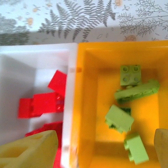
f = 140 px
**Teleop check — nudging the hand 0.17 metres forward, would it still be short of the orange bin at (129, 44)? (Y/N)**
N

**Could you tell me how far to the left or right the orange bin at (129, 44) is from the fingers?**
From here, 1.1 inches to the right.

